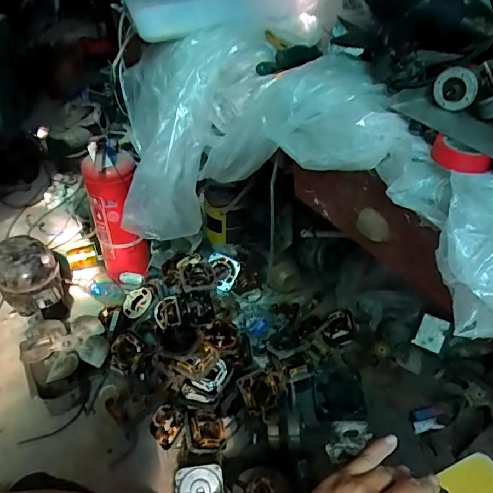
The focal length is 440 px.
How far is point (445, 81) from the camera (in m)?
0.446
